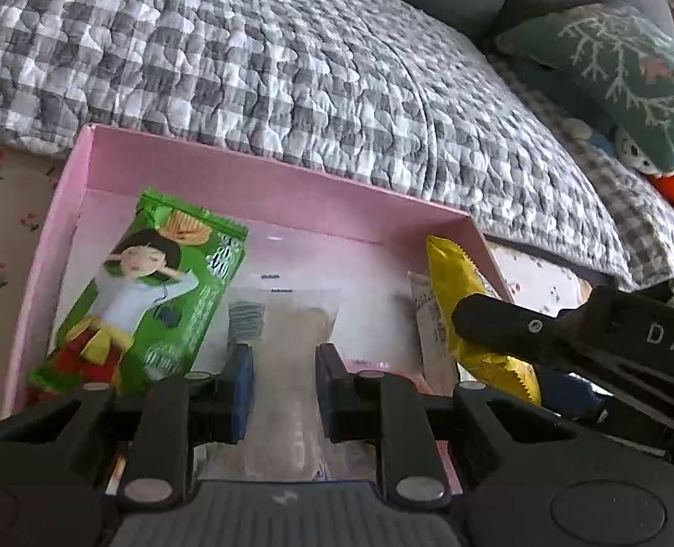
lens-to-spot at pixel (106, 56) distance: 21.9 cm
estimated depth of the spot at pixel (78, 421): 7.4 cm
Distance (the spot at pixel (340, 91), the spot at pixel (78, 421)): 27.1 cm
